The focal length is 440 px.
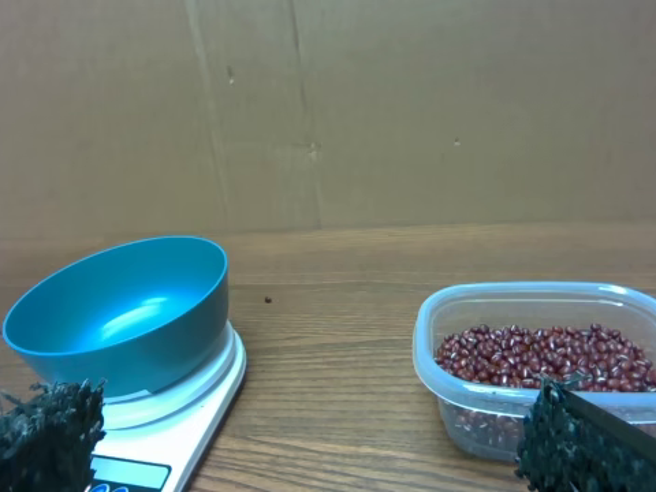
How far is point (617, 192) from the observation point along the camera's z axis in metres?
0.55

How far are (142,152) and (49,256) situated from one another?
0.753 feet

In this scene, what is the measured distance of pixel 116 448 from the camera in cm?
29.8

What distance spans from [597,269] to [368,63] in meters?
0.35

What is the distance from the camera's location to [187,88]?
0.60m

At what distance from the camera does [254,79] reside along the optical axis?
0.58 m

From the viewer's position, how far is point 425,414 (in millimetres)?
323

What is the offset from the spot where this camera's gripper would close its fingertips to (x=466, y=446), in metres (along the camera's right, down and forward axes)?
(0.090, 0.092, 0.187)

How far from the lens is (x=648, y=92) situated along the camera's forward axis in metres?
0.50

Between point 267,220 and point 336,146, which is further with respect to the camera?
point 267,220

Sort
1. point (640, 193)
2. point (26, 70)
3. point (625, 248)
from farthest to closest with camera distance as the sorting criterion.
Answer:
point (26, 70) > point (640, 193) > point (625, 248)

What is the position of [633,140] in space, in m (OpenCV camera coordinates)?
(0.359, -0.125, 0.524)

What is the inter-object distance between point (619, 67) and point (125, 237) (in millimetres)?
721

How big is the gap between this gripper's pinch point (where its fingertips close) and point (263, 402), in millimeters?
278

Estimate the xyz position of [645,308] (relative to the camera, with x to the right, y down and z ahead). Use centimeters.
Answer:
(20.8, 4.1, 29.3)

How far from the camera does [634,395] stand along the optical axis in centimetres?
22.9

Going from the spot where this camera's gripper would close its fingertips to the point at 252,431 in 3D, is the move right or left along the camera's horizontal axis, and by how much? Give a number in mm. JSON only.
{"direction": "left", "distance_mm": 54}

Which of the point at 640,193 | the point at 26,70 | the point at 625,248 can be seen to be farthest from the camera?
the point at 26,70

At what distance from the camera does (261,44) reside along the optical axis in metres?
0.56

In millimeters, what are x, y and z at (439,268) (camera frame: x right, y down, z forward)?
(127, 26, 510)

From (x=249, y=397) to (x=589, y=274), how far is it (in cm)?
36.1

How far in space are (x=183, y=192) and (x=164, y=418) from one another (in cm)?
43.1

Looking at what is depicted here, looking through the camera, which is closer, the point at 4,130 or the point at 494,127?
the point at 494,127

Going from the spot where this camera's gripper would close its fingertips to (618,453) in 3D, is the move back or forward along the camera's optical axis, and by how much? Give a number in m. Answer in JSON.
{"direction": "back", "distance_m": 0.024}

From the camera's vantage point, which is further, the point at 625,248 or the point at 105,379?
the point at 625,248

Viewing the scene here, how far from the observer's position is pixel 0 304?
563mm

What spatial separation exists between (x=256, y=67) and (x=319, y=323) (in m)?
0.35
